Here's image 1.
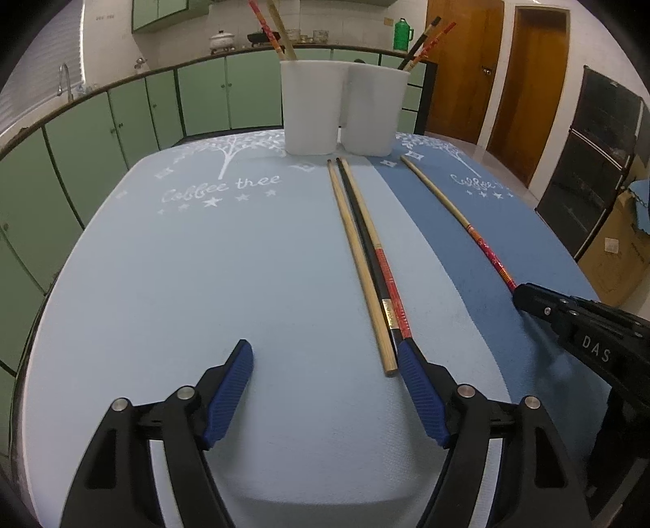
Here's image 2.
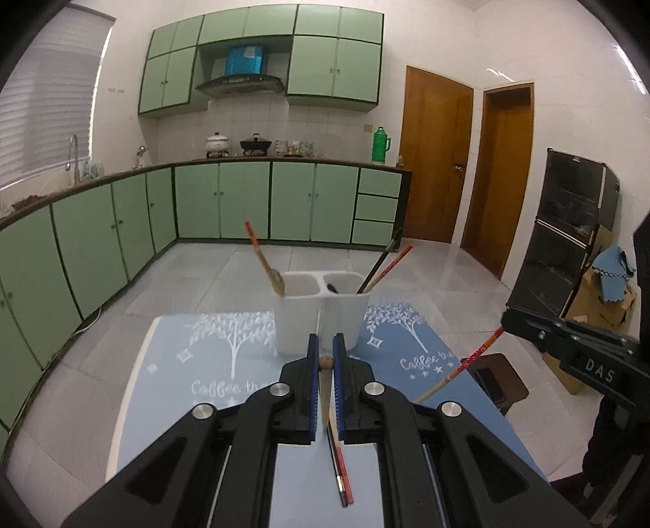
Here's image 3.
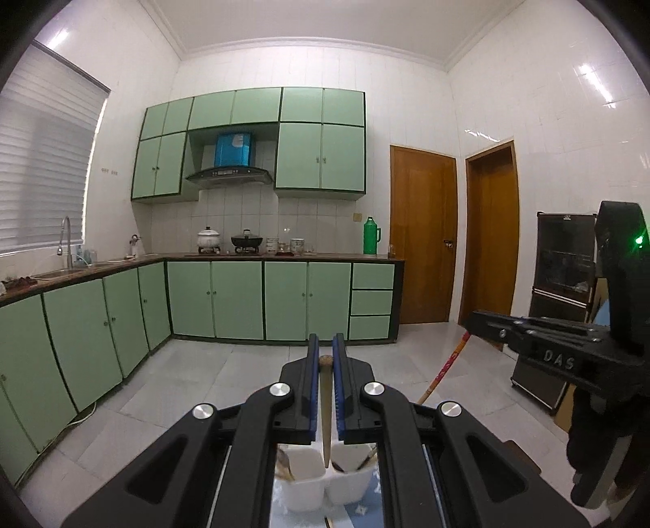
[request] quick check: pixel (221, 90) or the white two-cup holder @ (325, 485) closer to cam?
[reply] The white two-cup holder @ (325, 485).
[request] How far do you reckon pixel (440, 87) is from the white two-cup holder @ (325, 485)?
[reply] 3798 millimeters.
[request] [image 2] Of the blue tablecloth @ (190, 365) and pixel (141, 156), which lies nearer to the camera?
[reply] The blue tablecloth @ (190, 365).
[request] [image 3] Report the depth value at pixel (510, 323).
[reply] 134 millimeters.
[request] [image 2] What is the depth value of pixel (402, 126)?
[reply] 2205 millimeters.
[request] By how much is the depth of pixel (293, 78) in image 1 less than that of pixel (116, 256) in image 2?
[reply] 984 millimeters.
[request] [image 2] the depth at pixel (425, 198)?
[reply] 2594 millimeters.
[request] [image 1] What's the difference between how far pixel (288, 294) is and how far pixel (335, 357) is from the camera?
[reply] 24 millimeters.
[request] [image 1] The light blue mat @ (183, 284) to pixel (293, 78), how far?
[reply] 232 millimeters.
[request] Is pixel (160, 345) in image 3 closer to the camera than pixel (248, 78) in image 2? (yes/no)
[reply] No.
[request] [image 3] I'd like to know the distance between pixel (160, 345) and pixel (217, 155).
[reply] 1853 millimeters.
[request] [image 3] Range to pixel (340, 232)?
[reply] 2554 millimeters.
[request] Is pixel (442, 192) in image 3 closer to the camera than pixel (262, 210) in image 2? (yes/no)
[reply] No.
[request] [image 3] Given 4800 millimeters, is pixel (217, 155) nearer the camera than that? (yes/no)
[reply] Yes.
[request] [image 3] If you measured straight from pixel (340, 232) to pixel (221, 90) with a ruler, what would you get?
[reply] 2244 millimeters.
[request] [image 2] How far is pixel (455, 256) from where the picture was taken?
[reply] 2427 millimeters.
